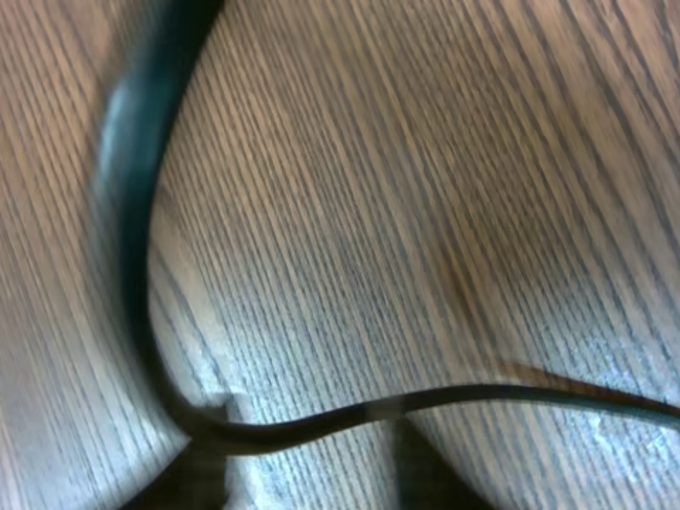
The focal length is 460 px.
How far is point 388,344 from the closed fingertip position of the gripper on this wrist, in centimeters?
6.3

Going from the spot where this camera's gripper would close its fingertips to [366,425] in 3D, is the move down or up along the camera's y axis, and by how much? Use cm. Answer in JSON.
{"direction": "down", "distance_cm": 2.4}

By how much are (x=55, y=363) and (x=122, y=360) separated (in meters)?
0.036

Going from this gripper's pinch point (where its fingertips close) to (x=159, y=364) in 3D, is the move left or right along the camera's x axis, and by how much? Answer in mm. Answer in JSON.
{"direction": "left", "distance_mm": 65}

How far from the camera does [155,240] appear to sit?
0.579ft

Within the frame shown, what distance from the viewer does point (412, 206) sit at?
0.151 m

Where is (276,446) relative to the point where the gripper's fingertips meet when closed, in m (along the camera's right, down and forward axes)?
(-0.017, 0.035, 0.069)

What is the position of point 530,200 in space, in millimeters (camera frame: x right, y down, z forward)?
(57, -16, 142)

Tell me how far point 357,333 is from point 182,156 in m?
0.094

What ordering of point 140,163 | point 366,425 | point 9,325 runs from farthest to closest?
point 9,325
point 140,163
point 366,425

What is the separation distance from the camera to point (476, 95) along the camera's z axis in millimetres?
145

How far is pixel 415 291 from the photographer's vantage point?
0.151 meters

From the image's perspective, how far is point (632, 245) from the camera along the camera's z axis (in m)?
0.135

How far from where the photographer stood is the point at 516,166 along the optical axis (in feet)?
0.468

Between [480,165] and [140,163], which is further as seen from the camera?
[140,163]

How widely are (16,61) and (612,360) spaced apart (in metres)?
0.257

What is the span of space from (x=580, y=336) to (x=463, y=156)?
0.210ft

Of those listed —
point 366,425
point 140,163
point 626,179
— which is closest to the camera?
point 626,179

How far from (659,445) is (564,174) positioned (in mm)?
81

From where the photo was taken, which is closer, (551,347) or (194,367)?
(551,347)

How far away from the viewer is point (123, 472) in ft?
0.597

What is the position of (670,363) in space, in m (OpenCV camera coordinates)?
(0.093, 0.030, 0.133)

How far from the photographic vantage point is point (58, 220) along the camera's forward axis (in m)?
0.189

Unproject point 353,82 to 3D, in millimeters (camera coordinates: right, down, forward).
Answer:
(4, -58, 155)

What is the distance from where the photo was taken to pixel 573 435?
140 mm

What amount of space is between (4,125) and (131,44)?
7.4 centimetres
